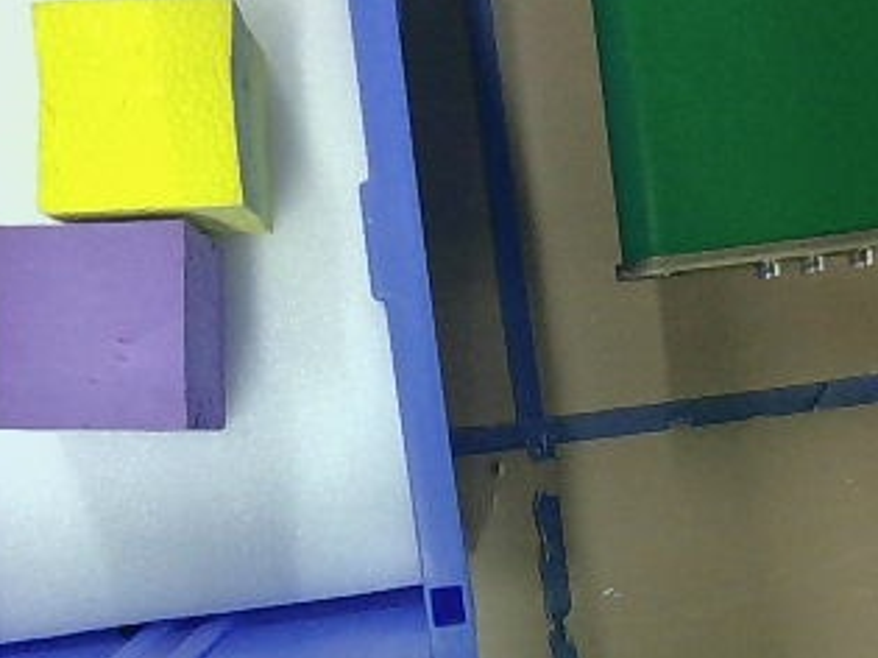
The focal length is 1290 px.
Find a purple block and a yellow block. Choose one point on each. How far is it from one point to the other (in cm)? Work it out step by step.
Purple block: at (104, 324), depth ~ 37.2 cm
Yellow block: at (132, 107), depth ~ 36.9 cm
Gap across the image ~ 6.2 cm
Depth gap = 37.2 - 36.9 = 0.3 cm
Total distance = sqrt(gap across the image**2 + depth gap**2) = sqrt(6.2**2 + 0.3**2) = 6.2 cm
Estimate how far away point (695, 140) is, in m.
0.387
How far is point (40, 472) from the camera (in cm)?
44.1
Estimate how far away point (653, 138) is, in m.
0.387
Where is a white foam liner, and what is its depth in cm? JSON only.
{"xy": [296, 255], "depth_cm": 43.5}
